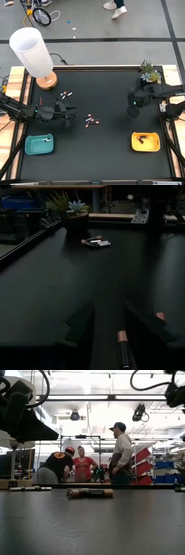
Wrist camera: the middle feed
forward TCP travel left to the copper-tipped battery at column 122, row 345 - 81 millimeters
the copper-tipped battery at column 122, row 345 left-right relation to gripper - right
